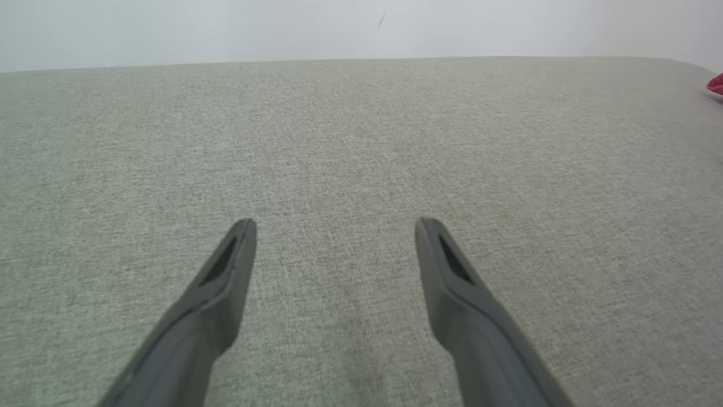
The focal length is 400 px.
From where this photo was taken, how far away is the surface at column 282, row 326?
14.7 cm
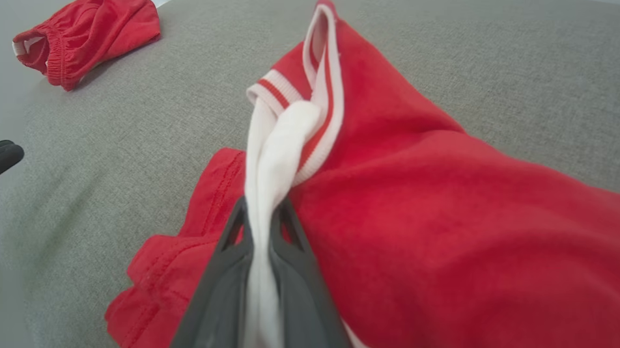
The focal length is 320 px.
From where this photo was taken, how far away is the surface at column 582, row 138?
16.2 cm
